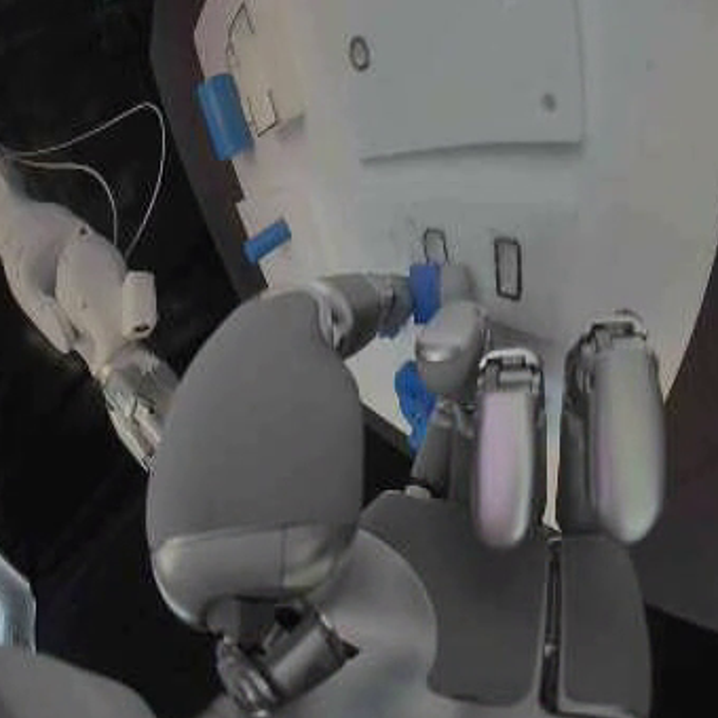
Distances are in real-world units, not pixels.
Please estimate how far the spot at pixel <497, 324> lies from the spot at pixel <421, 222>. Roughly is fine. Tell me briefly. Looks like 54 millimetres.
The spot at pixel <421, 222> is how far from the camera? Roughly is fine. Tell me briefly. Somewhere near 129 millimetres.
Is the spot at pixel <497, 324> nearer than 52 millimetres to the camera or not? no
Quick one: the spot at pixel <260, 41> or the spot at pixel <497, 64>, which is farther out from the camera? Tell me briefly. The spot at pixel <260, 41> is further.
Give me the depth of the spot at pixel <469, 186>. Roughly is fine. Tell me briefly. About 101 millimetres from the camera.
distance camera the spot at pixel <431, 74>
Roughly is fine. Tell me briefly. About 81 millimetres.
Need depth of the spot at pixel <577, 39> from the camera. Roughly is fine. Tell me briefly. The depth is 44 millimetres.
